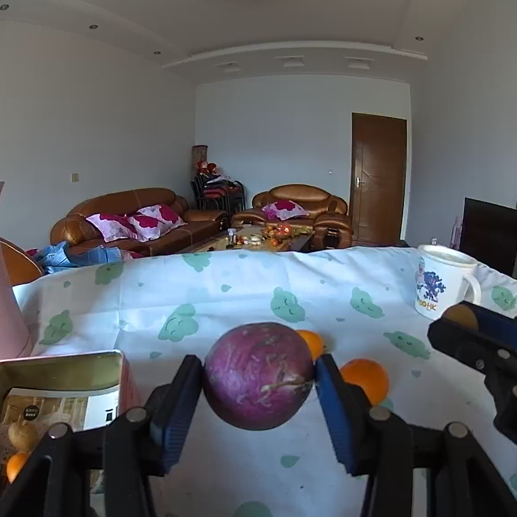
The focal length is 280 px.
Q: What's the depth of the metal tin in this frame? Reply in plain English.
A: It's roughly 19 centimeters from the lens.
Q: gripper aperture needed for the round purple fruit? Reply in plain English.
A: Looks like 4 centimeters.
